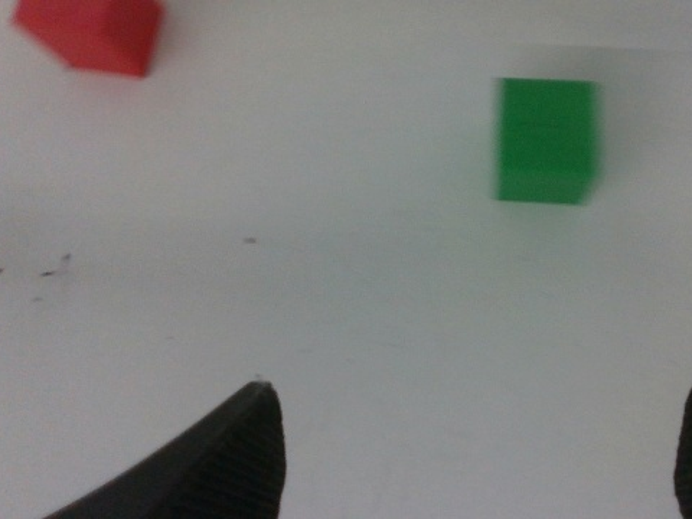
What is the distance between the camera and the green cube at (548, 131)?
Looks like 12.8 inches.
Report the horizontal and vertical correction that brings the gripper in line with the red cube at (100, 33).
Approximately 7.5 inches left and 2.4 inches up.
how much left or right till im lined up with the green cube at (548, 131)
Maybe 1.7 inches right.
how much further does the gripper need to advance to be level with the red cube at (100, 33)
10.5 inches from the fingertips.
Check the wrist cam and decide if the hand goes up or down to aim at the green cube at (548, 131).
Up from the camera's view.
